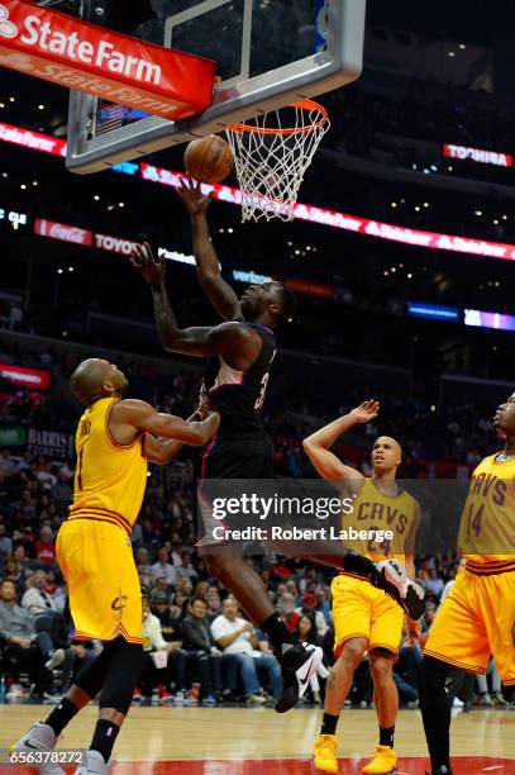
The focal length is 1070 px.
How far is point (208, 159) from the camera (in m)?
5.902
